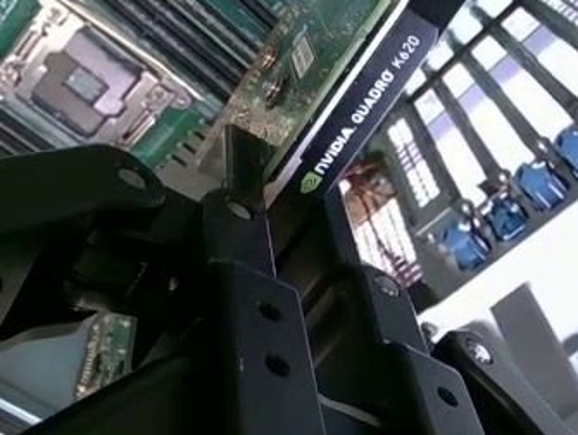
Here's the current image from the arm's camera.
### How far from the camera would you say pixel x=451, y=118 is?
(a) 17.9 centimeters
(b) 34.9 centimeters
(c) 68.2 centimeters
(b)

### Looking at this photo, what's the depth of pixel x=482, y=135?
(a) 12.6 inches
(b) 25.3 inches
(a)

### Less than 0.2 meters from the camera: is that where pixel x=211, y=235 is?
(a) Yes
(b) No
(a)

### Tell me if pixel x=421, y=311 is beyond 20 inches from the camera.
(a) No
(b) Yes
(a)

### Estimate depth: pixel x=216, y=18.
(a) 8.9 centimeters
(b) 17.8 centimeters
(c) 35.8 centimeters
(c)

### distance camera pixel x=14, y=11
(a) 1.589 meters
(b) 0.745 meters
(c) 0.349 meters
(c)

